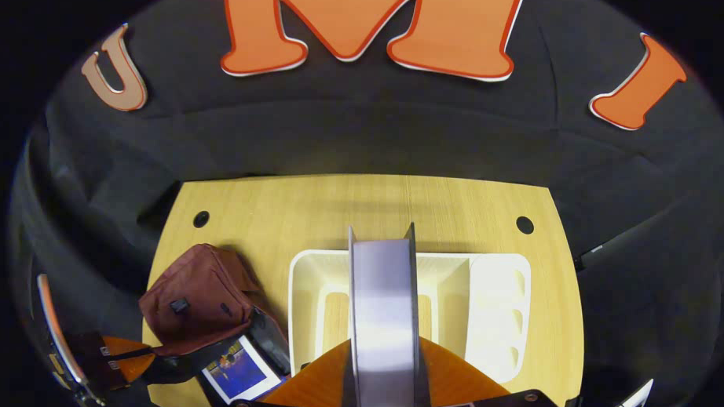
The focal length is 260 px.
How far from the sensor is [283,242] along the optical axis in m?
0.55

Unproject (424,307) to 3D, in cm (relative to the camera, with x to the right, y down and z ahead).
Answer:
(12.5, 23.3, 45.2)

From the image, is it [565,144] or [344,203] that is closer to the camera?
[565,144]

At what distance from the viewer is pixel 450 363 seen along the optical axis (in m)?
0.09

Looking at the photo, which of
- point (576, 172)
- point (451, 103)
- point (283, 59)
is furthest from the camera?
point (576, 172)

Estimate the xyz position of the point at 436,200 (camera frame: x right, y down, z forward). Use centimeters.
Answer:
(18.7, -1.2, 61.3)

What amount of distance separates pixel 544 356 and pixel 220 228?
886mm

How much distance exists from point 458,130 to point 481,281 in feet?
0.94

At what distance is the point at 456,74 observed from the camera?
275 millimetres

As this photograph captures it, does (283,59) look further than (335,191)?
No

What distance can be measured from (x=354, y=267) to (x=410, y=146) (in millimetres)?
388

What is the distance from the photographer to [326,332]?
425mm

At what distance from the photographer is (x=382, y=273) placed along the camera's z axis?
5.13 inches

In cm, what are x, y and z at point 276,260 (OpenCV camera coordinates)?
(-19.2, 13.8, 52.3)

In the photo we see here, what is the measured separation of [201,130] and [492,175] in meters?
0.65

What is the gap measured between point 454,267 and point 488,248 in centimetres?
22.8

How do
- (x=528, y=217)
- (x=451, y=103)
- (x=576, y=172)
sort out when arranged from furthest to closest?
(x=528, y=217) > (x=576, y=172) > (x=451, y=103)

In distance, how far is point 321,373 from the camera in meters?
0.09

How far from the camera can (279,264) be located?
518mm

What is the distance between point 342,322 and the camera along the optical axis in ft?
1.43

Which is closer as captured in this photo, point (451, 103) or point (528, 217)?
point (451, 103)

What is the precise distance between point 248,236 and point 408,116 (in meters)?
0.46

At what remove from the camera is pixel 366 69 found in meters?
0.29
